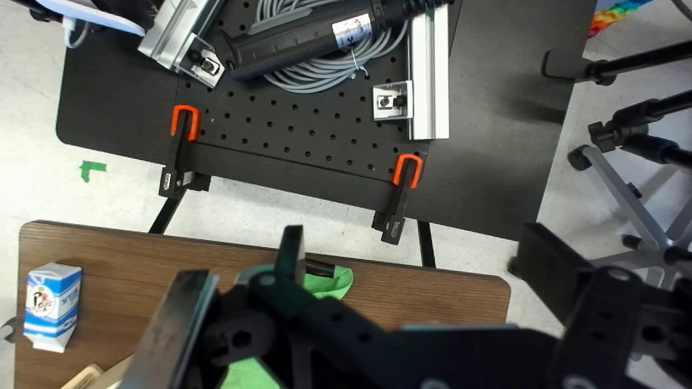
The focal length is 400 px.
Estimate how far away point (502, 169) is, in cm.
48.6
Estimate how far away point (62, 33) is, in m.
1.100
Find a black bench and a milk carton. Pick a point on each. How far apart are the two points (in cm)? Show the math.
Black bench: at (497, 124), depth ≈ 47.9 cm
Milk carton: at (53, 306), depth ≈ 45.6 cm
Offset across the image ≈ 56.2 cm
Depth offset = 47.9 − 45.6 = 2.3 cm
Distance = √(offset across the image² + depth offset²) = √(56.2² + 2.3²) = 56.2 cm
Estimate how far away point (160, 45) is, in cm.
43.2
